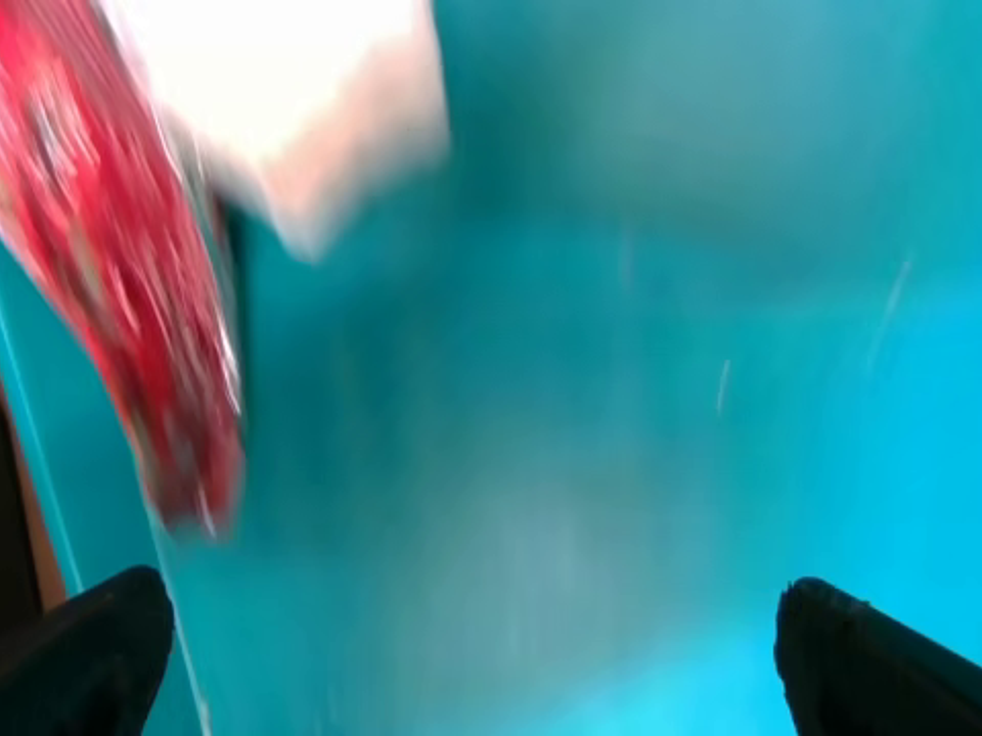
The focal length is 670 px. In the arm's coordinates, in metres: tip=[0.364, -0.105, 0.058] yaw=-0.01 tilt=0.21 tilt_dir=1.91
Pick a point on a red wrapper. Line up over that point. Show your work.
Red wrapper: at (95, 203)
Where the gripper would land: (491, 446)
Offset right in the image ≈ -0.071 m
Offset up in the image ≈ 0.054 m
Image right, in the arm's axes = (cos(yaw), sin(yaw)) = (cos(-0.01), sin(-0.01)) = (1.000, -0.010)
Image up, in the arm's axes = (-sin(yaw), cos(yaw)) = (0.010, 1.000)
Move = offset right × image right + offset up × image up = -0.071 × (1.000, -0.010) + 0.054 × (0.010, 1.000) = (-0.070, 0.055) m
Goal = tip + move = (0.364, -0.105) + (-0.070, 0.055) = (0.294, -0.050) m
Length of the move = √((-0.070)² + 0.055²) = 0.089 m
Already lined up (within 0.02 m)? 0.089 ≥ 0.02, so no
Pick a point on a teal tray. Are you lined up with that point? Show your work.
Teal tray: at (700, 358)
Where the gripper would land: (491, 446)
Offset right in the image ≈ 0.045 m
Offset up in the image ≈ 0.022 m
Image right, in the arm's axes = (cos(yaw), sin(yaw)) = (cos(-0.01), sin(-0.01)) = (1.000, -0.010)
Image up, in the arm's axes = (-sin(yaw), cos(yaw)) = (0.010, 1.000)
Move = offset right × image right + offset up × image up = 0.045 × (1.000, -0.010) + 0.022 × (0.010, 1.000) = (0.045, 0.022) m
Goal = tip + move = (0.364, -0.105) + (0.045, 0.022) = (0.409, -0.083) m
Length of the move = √(0.045² + 0.022²) = 0.050 m
Lined up (within 0.02 m)? 0.050 ≥ 0.02, so no
